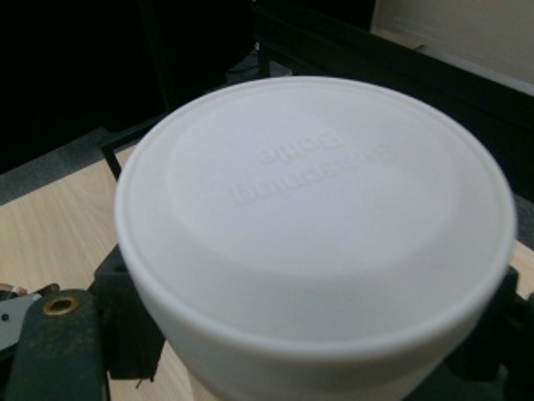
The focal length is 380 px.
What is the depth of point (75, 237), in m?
0.46
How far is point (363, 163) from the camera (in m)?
0.08
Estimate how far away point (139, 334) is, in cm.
8.8
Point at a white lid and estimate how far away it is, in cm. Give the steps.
Pixel: (315, 215)
Edges: (120, 245), (512, 245)
Size in the image = 512 - 120 = 392 px
True size ≈ 6.8 cm
Depth = focal length * true size / size in the image = 380 * 6.8 / 392 = 6.6 cm
